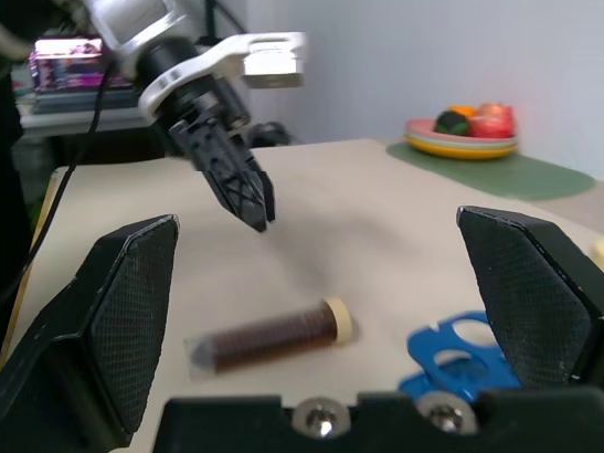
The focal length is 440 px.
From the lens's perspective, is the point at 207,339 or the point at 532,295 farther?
the point at 207,339

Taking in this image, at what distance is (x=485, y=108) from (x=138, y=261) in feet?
2.78

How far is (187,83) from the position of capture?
0.28 metres

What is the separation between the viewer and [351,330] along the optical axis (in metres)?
0.32

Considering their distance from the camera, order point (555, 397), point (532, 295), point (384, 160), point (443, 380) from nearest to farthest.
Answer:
point (555, 397), point (532, 295), point (443, 380), point (384, 160)

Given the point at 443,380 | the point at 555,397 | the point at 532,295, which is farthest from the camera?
the point at 443,380

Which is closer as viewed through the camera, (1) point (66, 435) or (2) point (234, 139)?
(1) point (66, 435)

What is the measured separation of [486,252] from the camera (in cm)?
9.4

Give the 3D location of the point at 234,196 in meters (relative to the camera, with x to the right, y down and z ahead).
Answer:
(-0.042, -0.019, 0.276)

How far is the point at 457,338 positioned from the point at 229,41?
23.8cm

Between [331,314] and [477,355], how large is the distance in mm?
99

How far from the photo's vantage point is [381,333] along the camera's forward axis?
13.13 inches

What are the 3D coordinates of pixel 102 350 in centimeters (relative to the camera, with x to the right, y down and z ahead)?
(-3.0, 1.9, 6.4)

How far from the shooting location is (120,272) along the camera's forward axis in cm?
7.2

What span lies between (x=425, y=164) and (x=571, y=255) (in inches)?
28.71

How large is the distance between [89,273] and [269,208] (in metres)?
0.21

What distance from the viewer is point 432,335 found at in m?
0.28

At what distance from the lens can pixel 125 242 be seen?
78 mm

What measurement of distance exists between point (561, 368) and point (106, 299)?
2.83 inches

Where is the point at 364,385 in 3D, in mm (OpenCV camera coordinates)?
(41, 103, 288)

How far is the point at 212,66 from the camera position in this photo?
27.7 centimetres

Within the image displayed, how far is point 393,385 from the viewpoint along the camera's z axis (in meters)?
0.29

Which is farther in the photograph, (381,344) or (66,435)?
(381,344)
